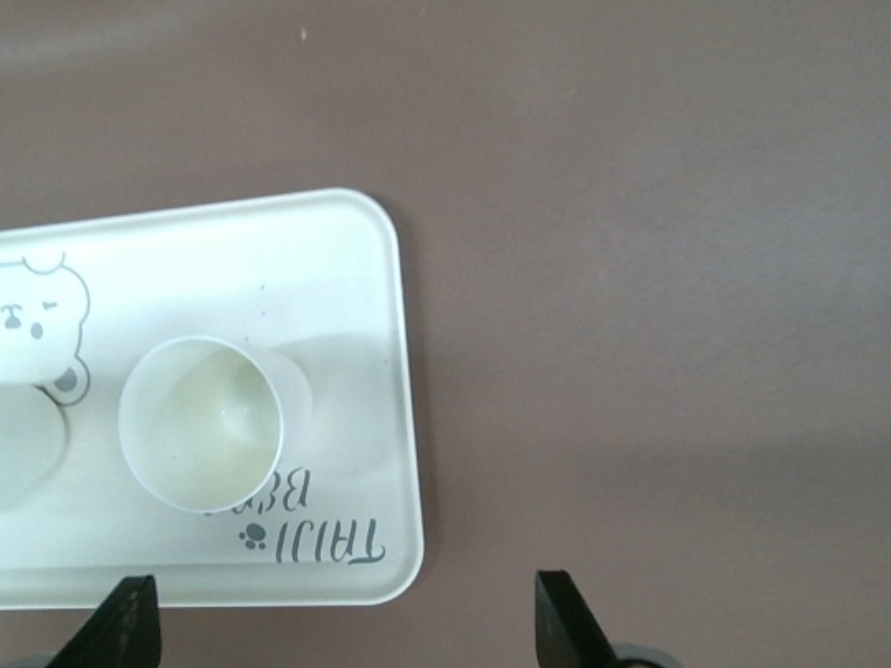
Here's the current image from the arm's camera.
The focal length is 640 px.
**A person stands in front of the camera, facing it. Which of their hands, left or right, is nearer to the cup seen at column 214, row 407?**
right

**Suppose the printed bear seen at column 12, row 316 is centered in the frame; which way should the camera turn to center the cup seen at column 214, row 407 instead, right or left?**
right

